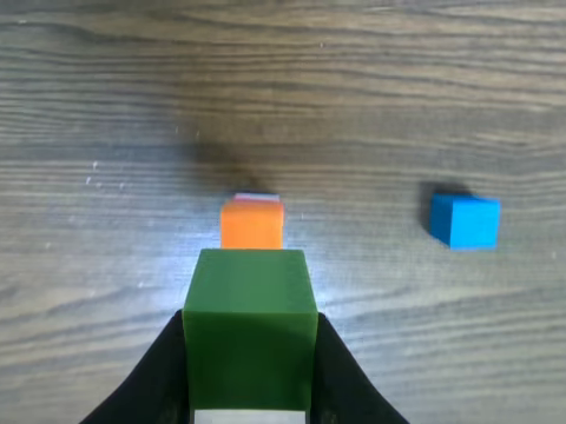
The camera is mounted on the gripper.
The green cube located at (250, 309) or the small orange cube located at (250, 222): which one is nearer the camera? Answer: the green cube
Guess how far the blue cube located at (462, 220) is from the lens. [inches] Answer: 8.7 inches
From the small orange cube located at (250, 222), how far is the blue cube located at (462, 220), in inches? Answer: 4.7 inches
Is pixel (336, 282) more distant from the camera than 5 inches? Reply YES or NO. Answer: YES
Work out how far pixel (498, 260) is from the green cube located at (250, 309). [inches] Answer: 8.8 inches
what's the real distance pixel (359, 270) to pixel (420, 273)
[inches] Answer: 1.5 inches
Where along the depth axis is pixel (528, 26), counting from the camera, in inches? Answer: 9.1 inches
